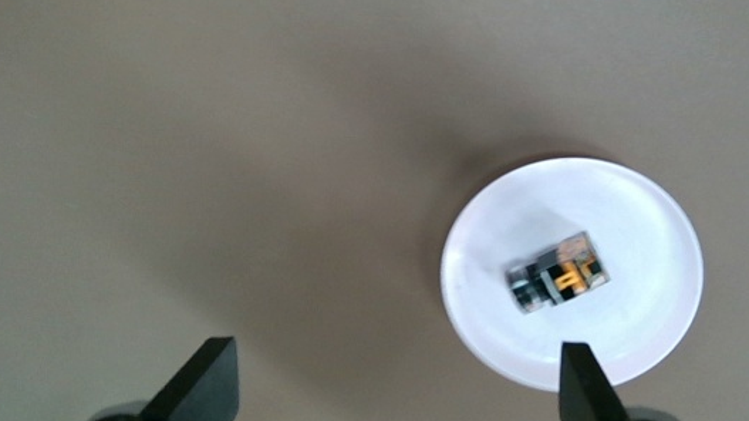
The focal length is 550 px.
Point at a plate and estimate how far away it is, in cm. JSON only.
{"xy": [637, 316], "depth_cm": 41.6}
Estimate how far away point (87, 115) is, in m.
0.431
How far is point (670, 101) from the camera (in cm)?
37.9
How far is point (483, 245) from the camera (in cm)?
41.5
